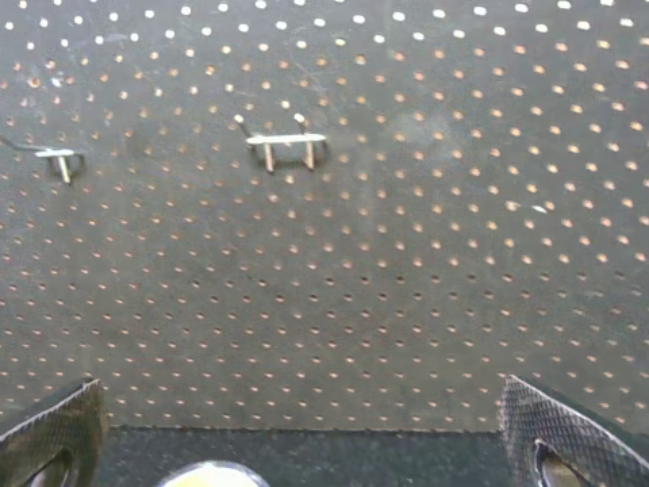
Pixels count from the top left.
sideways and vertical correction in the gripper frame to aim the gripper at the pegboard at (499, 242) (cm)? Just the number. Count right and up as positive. +13.3, -6.9
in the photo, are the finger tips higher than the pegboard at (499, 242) no
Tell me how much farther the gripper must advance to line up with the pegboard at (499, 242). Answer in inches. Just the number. 8.0
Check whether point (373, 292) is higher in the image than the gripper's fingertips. yes
